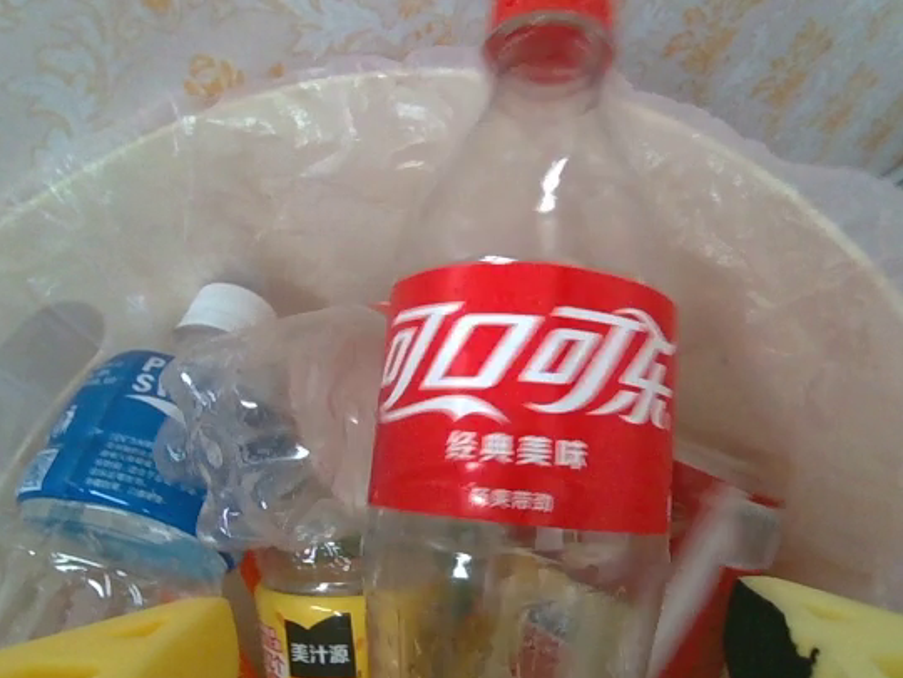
Tell me which is farther from the gripper's fingertips, the yellow-label bottle at [315, 660] or the bin at [830, 318].
1) the yellow-label bottle
2) the bin
Answer: 1
To reach the blue-label bottle at [102, 452], does the yellow-label bottle at [315, 660] need to go left or right, judging by the image?
1) right
2) left
Answer: 2
Compared to the yellow-label bottle at [315, 660], which way vertically is the blue-label bottle at [102, 452] in the image, down or up?
1) up
2) down
Answer: 1
